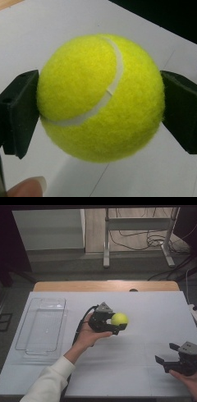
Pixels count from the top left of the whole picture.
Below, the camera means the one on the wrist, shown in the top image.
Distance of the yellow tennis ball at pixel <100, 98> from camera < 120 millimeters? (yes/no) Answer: Yes
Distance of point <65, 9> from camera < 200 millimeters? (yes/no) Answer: No
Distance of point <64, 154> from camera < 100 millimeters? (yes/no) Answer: No
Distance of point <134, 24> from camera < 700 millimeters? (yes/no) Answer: Yes
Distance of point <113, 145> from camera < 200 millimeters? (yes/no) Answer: Yes
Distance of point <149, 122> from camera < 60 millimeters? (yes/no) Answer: No
